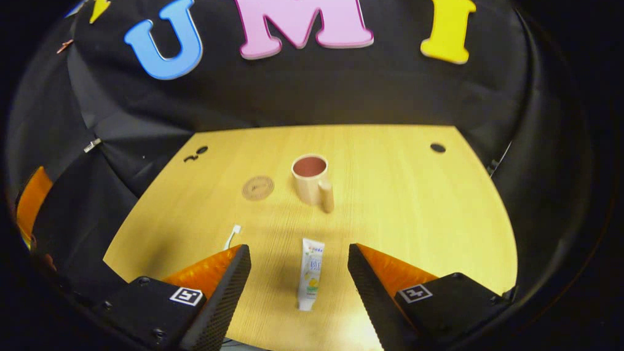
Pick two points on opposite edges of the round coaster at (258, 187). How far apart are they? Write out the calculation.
Physical size ≈ 8.9 cm
Opposite edges: (242, 193), (273, 183)
Apparent size = sqrt((273 - 242)^2 + (193 - 183)^2) = 33 px
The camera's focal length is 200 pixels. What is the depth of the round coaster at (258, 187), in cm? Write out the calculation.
Distance = focal length * physical size / apparent size = 200 * 8.9 / 33 = 53.9 cm
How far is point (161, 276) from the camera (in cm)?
31.2
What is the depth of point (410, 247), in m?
0.301
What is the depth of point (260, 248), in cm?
37.0
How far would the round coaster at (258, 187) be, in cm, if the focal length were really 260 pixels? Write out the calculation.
Distance = focal length * physical size / apparent size = 260 * 8.9 / 33 = 70.1 cm
